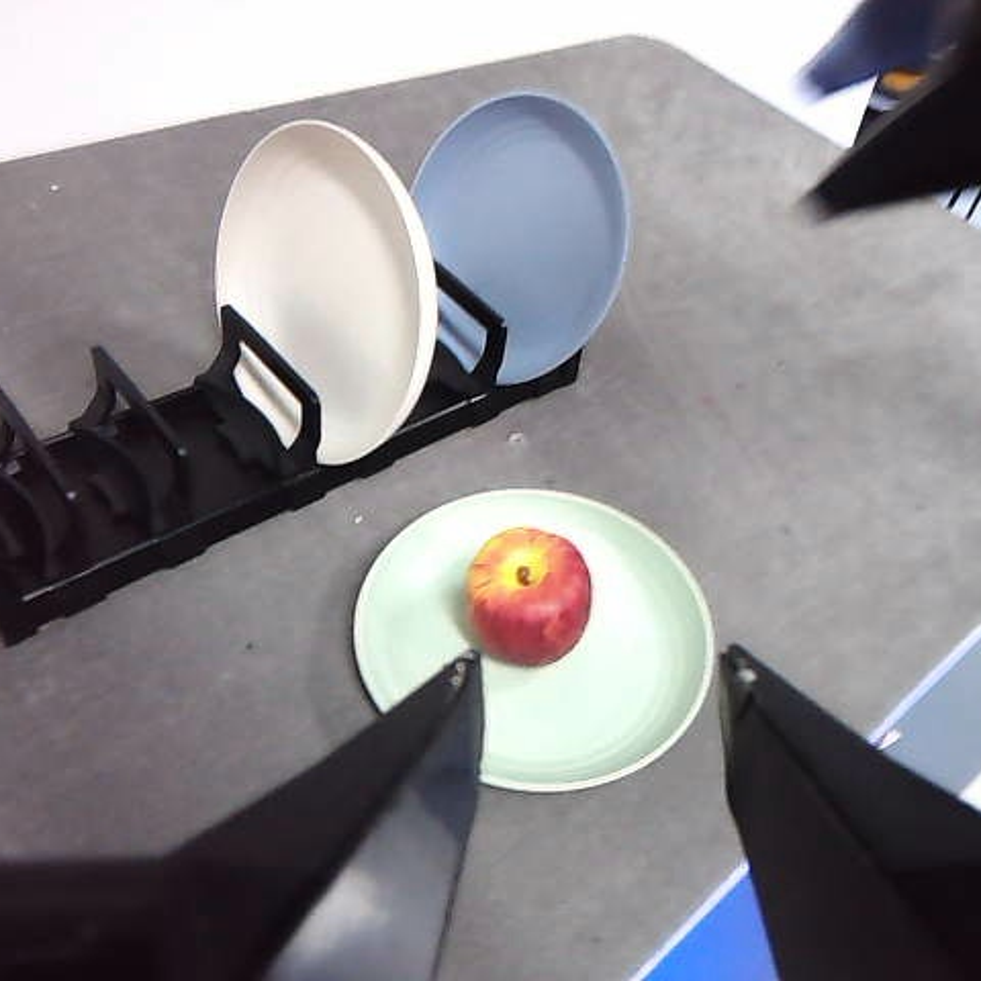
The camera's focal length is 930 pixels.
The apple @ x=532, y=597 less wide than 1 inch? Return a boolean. False
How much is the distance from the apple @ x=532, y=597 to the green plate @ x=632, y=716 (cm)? 9.1 centimetres or so.
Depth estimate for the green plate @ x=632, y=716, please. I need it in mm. It's about 513 millimetres away.
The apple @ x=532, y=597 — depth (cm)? The camera is 48.6 centimetres from the apple @ x=532, y=597.
